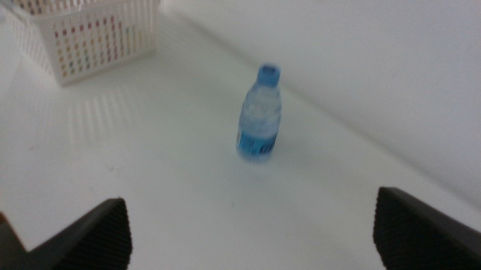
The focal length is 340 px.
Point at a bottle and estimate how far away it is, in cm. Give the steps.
Position in the image: (259, 119)
Opposite edges: (253, 160), (269, 64)
Size in the image = √((269 - 253)² + (160 - 64)²) = 97 px
Actual size ≈ 16.3 cm
Depth = focal length · actual size / size in the image = 340 · 16.3 / 97 = 57.1 cm
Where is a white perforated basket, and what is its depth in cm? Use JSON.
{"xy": [79, 36], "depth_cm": 61.0}
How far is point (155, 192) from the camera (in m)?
0.512
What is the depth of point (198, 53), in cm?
85.0
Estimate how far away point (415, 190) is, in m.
0.600
